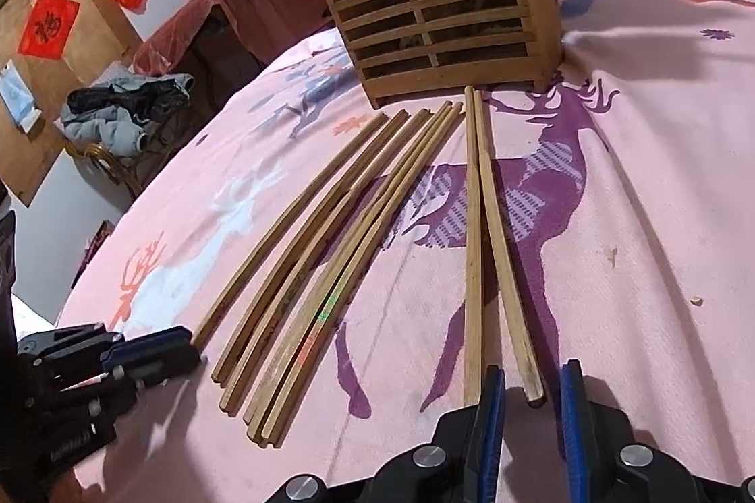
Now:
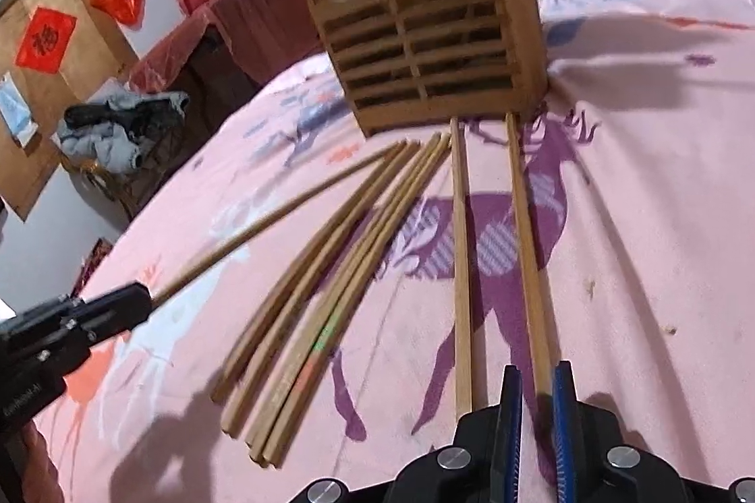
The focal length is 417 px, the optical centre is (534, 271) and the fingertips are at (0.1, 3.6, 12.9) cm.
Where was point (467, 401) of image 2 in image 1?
[477, 379]
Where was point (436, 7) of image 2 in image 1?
out of view
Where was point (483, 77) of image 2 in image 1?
[497, 44]
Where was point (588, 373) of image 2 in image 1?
[612, 346]
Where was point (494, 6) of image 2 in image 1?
out of view
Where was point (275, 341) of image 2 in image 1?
[277, 313]
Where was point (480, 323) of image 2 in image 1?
[493, 296]
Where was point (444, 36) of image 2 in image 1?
[457, 3]
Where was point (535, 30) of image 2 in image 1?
out of view
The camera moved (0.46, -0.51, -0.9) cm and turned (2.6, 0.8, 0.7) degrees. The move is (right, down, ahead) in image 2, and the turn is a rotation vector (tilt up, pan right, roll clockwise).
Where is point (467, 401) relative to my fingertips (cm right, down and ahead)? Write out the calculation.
In image 1: (477, 379)
Lens distortion: small
Without the rotation = (477, 379) rotated by (-2.6, -0.8, -0.7) degrees = (472, 400)
Shift in x = 472 - 467 = 5 px, too small to triangulate
Depth by eye ≈ 13.7 cm
Right of the camera ≈ -2.3 cm
Down from the camera ≈ 4.5 cm
Offset = (right, down, depth) - fingertips = (-2.3, 4.5, 13.7) - (0.1, 3.6, 12.9) = (-2.4, 0.9, 0.8) cm
Between the fingers? maybe
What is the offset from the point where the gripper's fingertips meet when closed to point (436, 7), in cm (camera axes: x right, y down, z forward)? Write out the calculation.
In image 1: out of view, so can't triangulate
Depth by eye ≈ 20.6 cm
Right of the camera ≈ -5.8 cm
Down from the camera ≈ -15.7 cm
Offset = (right, down, depth) - fingertips = (-5.8, -15.7, 20.6) - (0.1, 3.6, 12.9) = (-5.9, -19.3, 7.7) cm
Between the fingers? no
